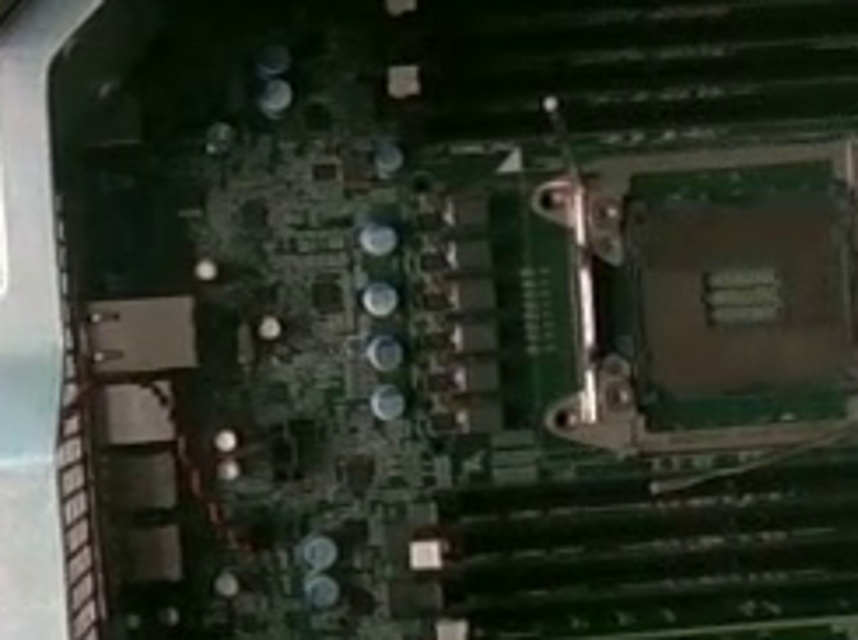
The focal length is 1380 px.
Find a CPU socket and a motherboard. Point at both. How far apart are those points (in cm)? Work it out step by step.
CPU socket: at (740, 267), depth: about 35.0 cm
Motherboard: at (691, 389), depth: about 35.1 cm
Gap in the image plane: about 3.4 cm
Depth gap = 35.1 - 35.0 = 0.1 cm
Total distance = sqrt(gap in the image plane^2 + depth gap^2) = sqrt(3.4^2 + 0.1^2) = 3.4 cm
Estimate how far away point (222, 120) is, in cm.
34.9
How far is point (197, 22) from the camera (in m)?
0.35
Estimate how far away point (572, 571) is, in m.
0.35
